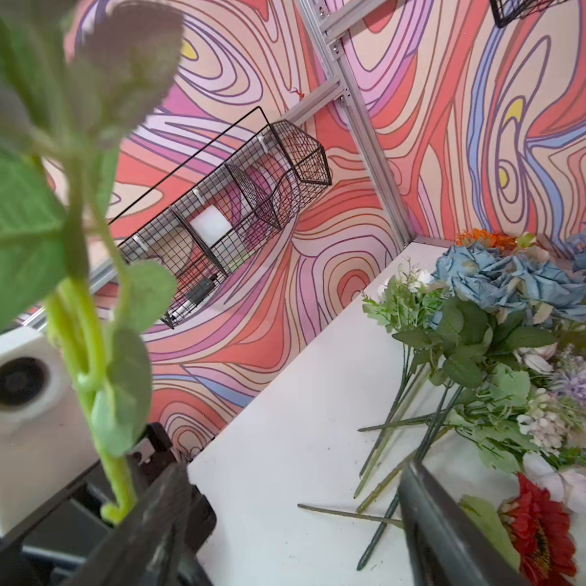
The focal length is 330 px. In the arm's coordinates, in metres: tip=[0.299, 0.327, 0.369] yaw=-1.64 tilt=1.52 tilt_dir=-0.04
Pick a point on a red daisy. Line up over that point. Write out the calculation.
Red daisy: pixel (538, 530)
Spot straight below the gripper: (289, 479)
Error right in the picture ~ 0.083 m
Error up in the picture ~ 0.098 m, ignoring height (the point only appears below the landing spot because of the viewpoint)
Picture right, in the arm's axes = (cos(yaw), sin(yaw)) = (cos(-1.64), sin(-1.64)) = (-0.069, -0.998)
Picture up, in the arm's axes = (-sin(yaw), cos(yaw)) = (0.998, -0.069)
Move = error right * picture right + error up * picture up = 0.083 * (-0.069, -0.998) + 0.098 * (0.998, -0.069) = (0.092, -0.090) m
Goal = tip + move = (0.299, 0.327) + (0.092, -0.090) = (0.391, 0.237) m
Distance to move = sqrt(0.092**2 + (-0.090)**2) = 0.129 m
Lined up already (within 0.02 m)? 0.129 >= 0.02, so no
